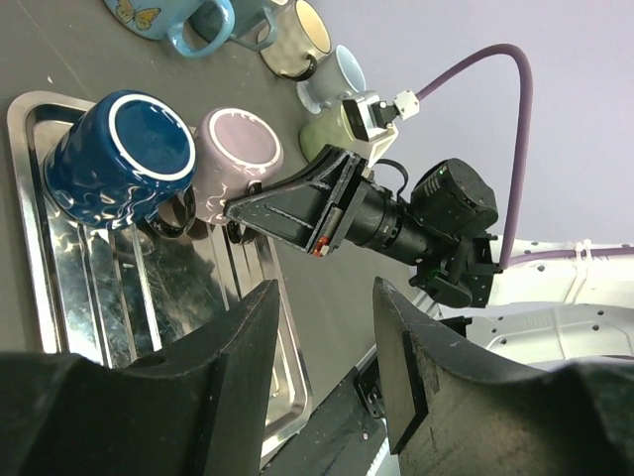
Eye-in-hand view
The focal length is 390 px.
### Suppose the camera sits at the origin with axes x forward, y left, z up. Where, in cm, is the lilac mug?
35.5, 7.6, 8.3

